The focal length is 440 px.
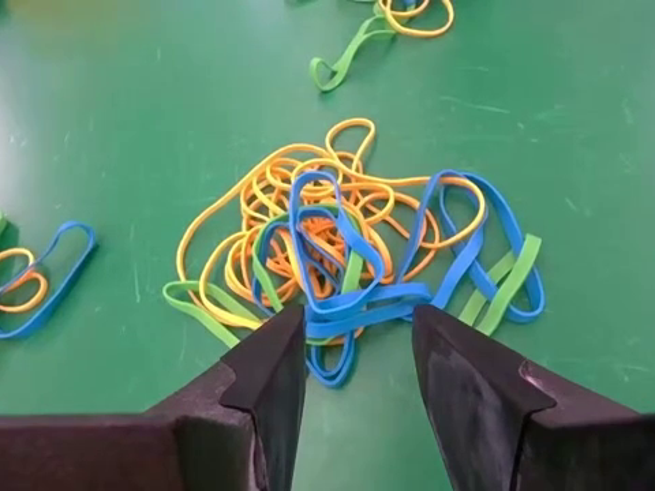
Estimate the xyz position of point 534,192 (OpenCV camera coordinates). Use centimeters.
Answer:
(9.8, -2.5, 21.1)

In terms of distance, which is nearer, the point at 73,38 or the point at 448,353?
the point at 448,353

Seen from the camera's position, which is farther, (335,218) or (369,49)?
(369,49)

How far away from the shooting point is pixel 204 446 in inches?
1.57

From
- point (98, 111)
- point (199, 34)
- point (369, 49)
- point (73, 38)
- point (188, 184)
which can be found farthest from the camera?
point (73, 38)

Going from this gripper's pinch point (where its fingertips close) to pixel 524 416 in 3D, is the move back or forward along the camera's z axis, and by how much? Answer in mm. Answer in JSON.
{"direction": "back", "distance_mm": 51}

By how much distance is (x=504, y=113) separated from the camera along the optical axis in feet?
0.781

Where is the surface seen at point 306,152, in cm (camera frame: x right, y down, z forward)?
(-1.2, -5.3, 25.0)

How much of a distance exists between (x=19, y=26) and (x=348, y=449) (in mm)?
456

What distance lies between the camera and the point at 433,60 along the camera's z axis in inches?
10.55

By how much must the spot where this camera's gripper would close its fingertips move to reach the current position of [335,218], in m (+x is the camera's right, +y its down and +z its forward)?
(-0.005, -0.032, 0.086)

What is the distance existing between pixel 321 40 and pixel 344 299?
0.201 m

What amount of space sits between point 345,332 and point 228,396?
117 mm

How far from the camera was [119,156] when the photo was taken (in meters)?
0.280

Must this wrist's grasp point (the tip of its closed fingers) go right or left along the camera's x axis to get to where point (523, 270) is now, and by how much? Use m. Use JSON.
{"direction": "right", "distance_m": 0.071}

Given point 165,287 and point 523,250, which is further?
point 165,287

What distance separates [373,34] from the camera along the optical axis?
0.280 m

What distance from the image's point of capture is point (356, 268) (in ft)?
0.602

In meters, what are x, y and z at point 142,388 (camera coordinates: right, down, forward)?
(-0.085, 0.065, 0.199)

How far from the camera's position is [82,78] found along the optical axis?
0.331 meters

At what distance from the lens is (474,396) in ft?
0.240

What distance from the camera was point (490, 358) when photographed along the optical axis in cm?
7.6

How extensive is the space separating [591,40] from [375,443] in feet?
0.811

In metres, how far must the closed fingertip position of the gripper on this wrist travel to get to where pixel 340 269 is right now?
0.078

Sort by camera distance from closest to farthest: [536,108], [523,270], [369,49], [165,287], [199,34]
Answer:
[523,270]
[165,287]
[536,108]
[369,49]
[199,34]

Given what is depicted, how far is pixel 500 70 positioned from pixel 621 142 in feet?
0.252

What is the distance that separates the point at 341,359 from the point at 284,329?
94 mm
